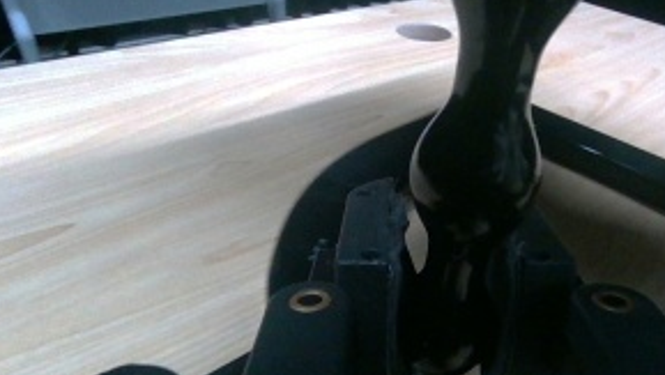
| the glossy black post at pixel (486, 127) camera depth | 3 inches |
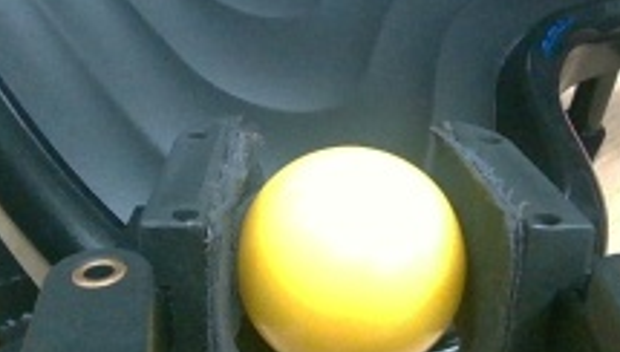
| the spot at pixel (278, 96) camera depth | 7 inches |
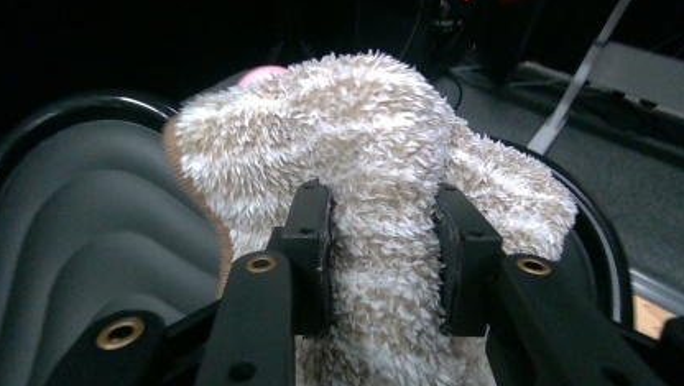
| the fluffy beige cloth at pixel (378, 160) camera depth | 4 inches |
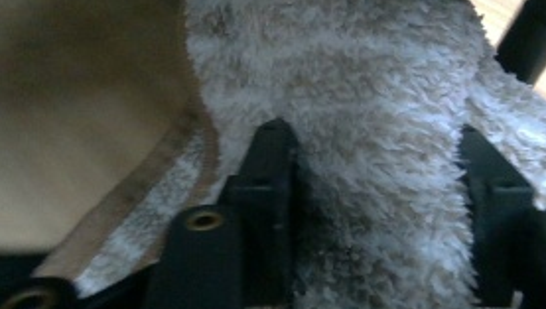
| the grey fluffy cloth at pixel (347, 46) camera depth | 4 inches |
